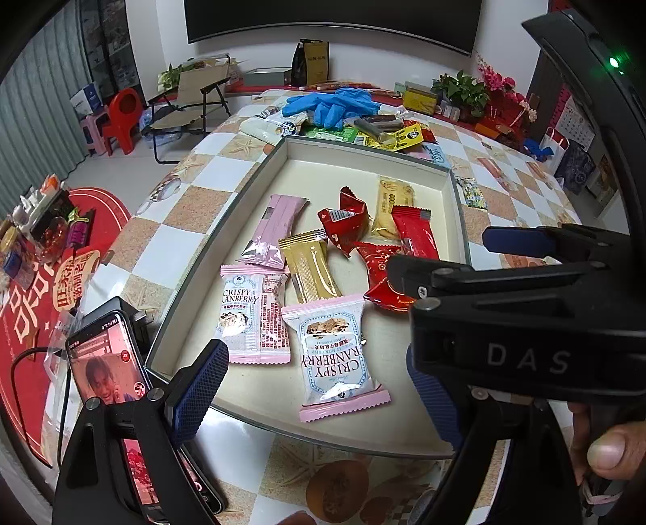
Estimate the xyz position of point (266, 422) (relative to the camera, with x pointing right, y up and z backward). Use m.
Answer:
(-0.032, -0.093, -0.137)

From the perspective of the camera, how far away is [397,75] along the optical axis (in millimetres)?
1063

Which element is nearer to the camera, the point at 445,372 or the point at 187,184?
the point at 445,372

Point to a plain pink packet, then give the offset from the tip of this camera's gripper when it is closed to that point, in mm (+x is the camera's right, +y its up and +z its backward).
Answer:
(275, 230), offset (-35, 73, -72)

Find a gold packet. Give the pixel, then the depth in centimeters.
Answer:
[311, 265], 18.4 centimeters

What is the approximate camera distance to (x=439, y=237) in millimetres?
226

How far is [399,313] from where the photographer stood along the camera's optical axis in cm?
18.2

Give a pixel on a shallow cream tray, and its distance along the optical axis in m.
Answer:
(323, 173), 0.273 m

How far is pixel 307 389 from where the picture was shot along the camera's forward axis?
5.52 inches

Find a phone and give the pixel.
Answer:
(104, 363)

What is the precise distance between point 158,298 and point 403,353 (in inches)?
8.19

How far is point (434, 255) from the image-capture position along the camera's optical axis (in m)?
0.180

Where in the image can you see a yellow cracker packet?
(391, 201)

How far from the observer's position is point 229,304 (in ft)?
0.535

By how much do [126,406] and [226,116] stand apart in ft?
5.773

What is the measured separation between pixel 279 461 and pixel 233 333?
0.303ft

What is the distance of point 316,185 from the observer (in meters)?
0.261

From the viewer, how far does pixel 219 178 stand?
27.0 centimetres

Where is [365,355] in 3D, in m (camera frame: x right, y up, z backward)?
(0.034, -0.056, -0.165)

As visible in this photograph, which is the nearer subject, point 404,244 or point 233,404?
point 233,404

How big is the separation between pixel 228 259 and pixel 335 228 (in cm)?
9.7

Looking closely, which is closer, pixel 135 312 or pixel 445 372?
pixel 445 372
